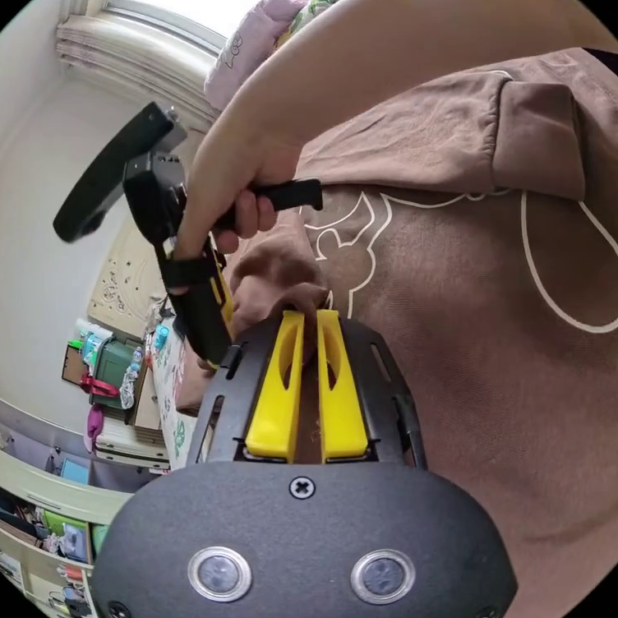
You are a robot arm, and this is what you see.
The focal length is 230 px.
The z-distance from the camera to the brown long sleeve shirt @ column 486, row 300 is 11.8 centimeters.
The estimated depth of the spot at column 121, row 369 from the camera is 159.1 centimeters.
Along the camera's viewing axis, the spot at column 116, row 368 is 156.2 centimeters out.
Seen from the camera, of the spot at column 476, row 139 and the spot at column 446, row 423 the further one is the spot at column 476, row 139.
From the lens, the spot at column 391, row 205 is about 20.5 centimeters away.
